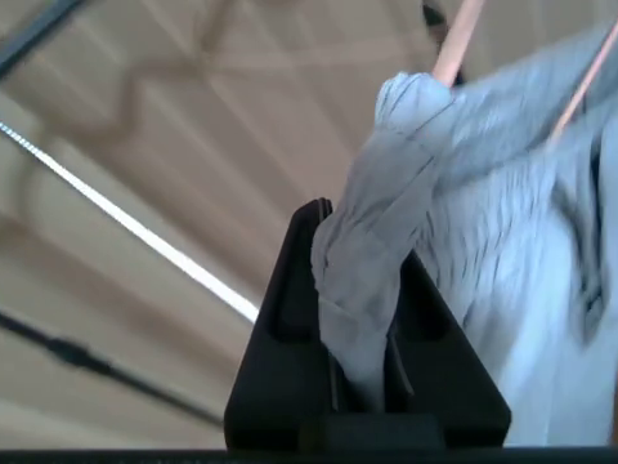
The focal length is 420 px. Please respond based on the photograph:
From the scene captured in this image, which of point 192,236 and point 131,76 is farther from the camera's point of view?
point 192,236

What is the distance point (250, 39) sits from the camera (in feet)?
2.23

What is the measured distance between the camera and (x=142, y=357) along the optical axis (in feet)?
2.95

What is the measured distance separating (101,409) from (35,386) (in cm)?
15.2

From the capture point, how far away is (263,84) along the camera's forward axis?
73.1cm

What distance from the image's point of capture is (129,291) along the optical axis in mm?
801

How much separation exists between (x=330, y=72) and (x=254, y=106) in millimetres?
155

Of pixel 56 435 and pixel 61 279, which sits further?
pixel 56 435

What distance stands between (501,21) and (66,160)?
83.2cm

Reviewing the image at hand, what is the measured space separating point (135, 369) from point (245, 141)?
0.55m

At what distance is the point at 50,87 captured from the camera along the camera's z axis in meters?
0.60

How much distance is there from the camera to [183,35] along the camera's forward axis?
2.103 ft

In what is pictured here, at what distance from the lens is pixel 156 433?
102.2 centimetres

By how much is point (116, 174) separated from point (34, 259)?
0.659ft

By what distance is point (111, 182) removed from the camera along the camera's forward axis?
69.5 centimetres

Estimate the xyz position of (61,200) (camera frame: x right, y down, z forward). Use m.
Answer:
(-0.407, -0.052, 0.685)

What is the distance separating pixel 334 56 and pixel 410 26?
6.57 inches

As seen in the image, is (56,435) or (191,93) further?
(56,435)

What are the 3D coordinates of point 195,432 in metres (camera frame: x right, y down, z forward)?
(-0.293, 0.515, 1.070)

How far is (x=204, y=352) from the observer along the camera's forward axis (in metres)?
0.95

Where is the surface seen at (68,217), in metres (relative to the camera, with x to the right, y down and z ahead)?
(-0.401, -0.025, 0.697)
